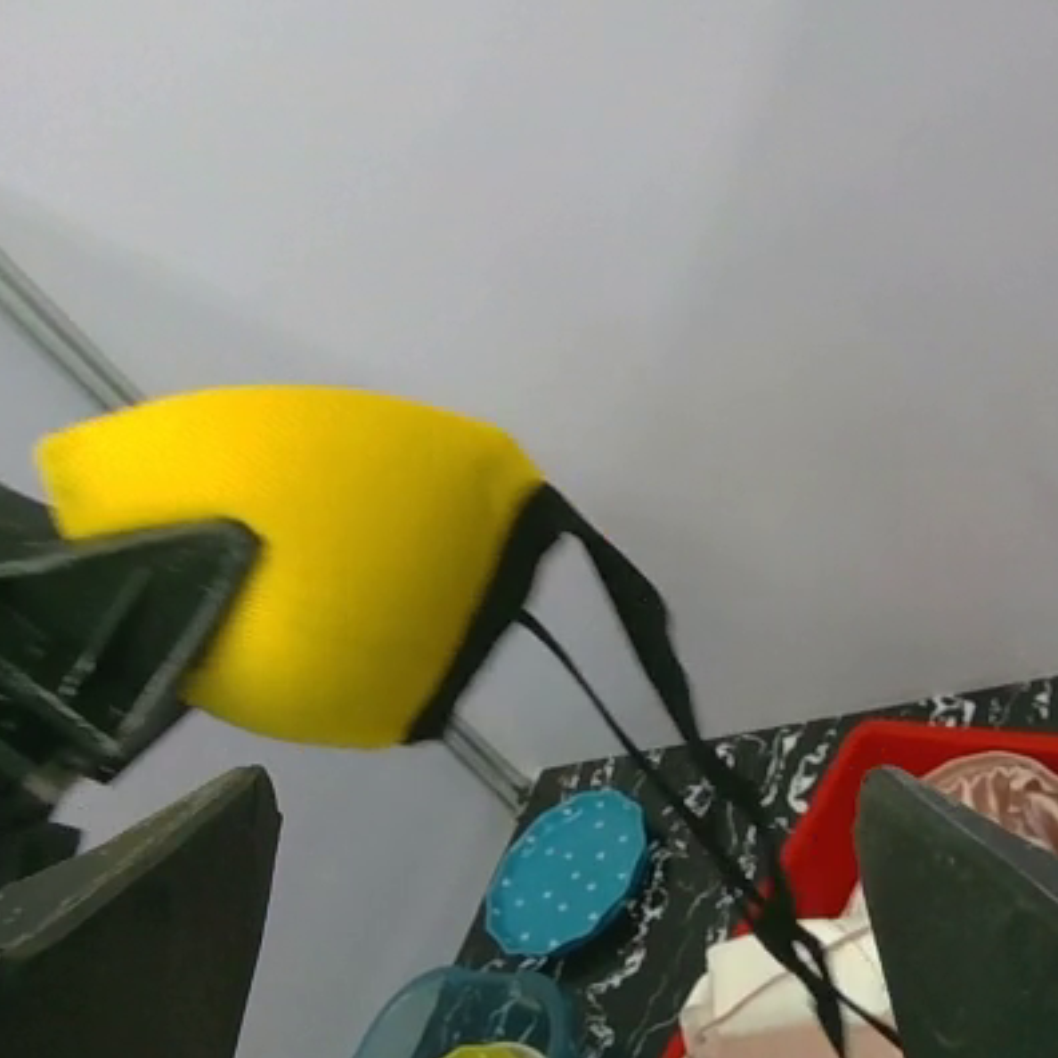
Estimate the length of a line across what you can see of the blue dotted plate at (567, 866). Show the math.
Real size ≈ 19.7 cm
Opposite edges: (500, 945), (639, 805)
Size in pixels = sqrt((639 - 500)^2 + (945 - 805)^2) = 197 px
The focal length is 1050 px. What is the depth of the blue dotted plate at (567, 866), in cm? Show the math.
Distance from the camera = focal length * real size / size in pixels = 1050 * 19.7 / 197 = 105.0 cm
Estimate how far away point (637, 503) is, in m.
0.889
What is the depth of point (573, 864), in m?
1.079
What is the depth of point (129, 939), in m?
0.100
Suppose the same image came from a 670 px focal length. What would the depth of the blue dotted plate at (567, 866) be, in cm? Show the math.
Distance from the camera = focal length * real size / size in pixels = 670 * 19.7 / 197 = 67.0 cm
